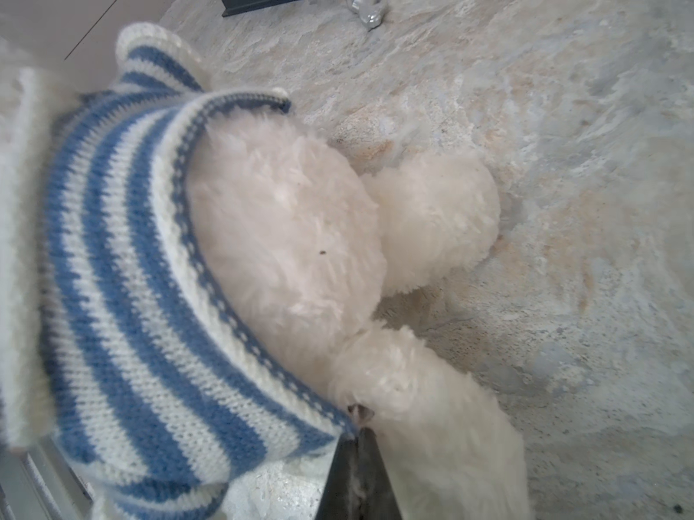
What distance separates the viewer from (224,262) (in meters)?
0.08

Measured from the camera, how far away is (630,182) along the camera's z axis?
169 millimetres

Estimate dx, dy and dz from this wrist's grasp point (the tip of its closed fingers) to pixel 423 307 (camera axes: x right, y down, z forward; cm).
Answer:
(4.7, -2.8, 8.9)

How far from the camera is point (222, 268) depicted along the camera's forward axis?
0.08 meters

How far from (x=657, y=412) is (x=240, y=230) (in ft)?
0.61

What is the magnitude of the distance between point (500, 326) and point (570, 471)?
66mm

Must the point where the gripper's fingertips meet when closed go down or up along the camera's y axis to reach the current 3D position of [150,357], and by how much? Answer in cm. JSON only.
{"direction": "up", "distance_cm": 3.5}

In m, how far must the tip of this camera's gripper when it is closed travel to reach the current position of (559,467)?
0.11

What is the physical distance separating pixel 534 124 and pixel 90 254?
9.83 inches

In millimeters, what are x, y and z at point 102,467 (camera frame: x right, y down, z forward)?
(-62, 49, 72)

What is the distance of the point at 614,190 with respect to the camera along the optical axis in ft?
0.56

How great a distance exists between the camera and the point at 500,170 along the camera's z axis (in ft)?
0.66

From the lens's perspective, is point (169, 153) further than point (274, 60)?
No

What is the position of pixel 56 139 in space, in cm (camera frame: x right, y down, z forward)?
(-7.2, -2.8, 7.6)

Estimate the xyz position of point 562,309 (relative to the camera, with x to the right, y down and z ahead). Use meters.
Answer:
(0.115, 0.025, 0.154)

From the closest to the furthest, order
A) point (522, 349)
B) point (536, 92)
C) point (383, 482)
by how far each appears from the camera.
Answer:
point (383, 482)
point (522, 349)
point (536, 92)

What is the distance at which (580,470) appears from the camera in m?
0.12

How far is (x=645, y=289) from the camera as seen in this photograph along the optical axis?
145mm

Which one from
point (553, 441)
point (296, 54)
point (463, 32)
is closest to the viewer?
point (553, 441)

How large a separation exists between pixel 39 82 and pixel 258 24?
43.1cm

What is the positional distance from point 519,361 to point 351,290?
0.12 meters

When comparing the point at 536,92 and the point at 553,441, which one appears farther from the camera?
the point at 536,92

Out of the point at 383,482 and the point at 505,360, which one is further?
the point at 505,360

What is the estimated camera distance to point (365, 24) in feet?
1.04

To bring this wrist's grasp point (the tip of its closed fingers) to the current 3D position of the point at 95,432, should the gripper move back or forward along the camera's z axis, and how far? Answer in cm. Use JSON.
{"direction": "back", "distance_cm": 2.1}

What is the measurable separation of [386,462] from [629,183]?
0.20 metres

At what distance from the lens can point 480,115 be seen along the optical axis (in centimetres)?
22.7
